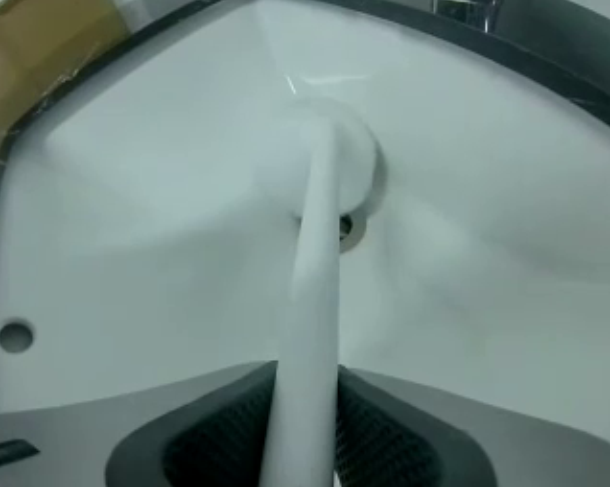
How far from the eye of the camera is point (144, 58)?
0.274m

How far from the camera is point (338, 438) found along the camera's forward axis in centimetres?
9.7

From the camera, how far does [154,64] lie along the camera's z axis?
0.281 meters

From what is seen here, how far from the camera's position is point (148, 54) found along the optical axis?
0.274 m

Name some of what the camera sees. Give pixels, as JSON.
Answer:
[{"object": "white sink", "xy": [578, 240]}, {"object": "cleaning brush", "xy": [304, 355]}]

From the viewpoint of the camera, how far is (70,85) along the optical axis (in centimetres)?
24.9

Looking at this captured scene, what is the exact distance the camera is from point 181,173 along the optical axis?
32.5cm

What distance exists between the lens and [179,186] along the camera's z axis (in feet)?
1.066

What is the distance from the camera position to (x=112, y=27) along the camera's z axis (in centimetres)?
30.5
